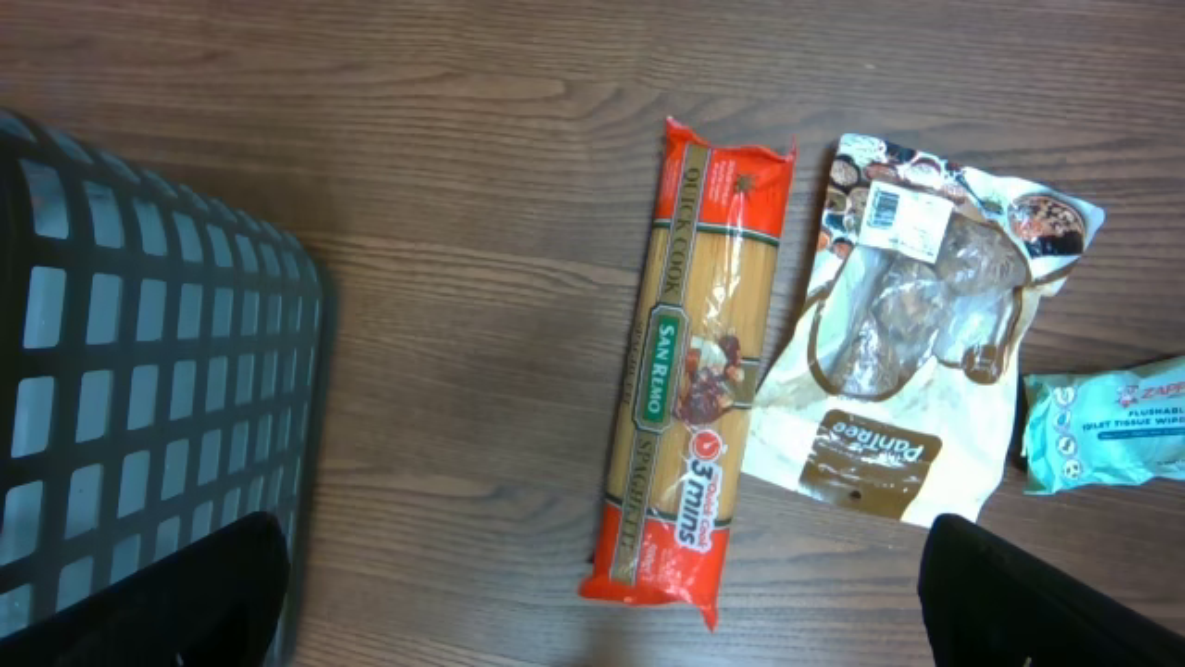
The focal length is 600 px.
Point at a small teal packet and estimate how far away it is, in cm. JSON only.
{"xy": [1104, 432], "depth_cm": 35.4}
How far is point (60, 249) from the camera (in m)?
0.196
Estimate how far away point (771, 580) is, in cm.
40.4
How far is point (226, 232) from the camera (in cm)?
29.3
